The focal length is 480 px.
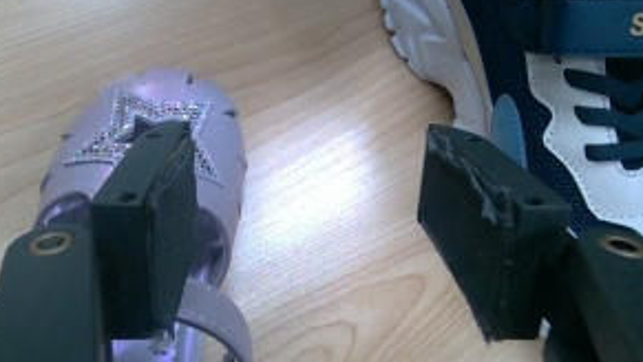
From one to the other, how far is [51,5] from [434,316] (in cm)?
22.4

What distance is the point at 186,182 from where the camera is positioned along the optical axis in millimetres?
95

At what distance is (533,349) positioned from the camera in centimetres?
20.1

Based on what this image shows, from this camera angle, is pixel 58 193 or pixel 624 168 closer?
pixel 58 193

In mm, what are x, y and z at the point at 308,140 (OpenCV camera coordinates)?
(-7, -19, 219)

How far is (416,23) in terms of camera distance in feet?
0.800

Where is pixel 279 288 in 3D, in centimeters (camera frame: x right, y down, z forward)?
(-1.7, 4.1, 18.5)

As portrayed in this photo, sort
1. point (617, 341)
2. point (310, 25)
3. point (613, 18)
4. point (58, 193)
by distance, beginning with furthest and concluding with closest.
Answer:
1. point (310, 25)
2. point (613, 18)
3. point (58, 193)
4. point (617, 341)

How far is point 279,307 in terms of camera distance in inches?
7.17

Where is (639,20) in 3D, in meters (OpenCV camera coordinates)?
(0.102, -0.052, 0.162)

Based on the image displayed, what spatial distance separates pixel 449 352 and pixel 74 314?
16.4 centimetres

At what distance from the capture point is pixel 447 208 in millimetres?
102

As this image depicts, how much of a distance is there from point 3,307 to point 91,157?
0.296ft

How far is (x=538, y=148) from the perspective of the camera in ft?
0.603

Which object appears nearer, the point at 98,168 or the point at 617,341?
the point at 617,341

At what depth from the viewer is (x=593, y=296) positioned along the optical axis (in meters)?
0.067

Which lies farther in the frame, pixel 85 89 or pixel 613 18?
pixel 85 89

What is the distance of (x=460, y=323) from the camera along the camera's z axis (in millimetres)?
199

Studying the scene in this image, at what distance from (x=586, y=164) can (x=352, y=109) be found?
0.101m

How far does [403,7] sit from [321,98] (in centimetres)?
6.8

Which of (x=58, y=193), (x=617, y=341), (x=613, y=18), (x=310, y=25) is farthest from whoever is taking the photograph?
(x=310, y=25)

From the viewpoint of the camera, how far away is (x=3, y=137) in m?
0.183
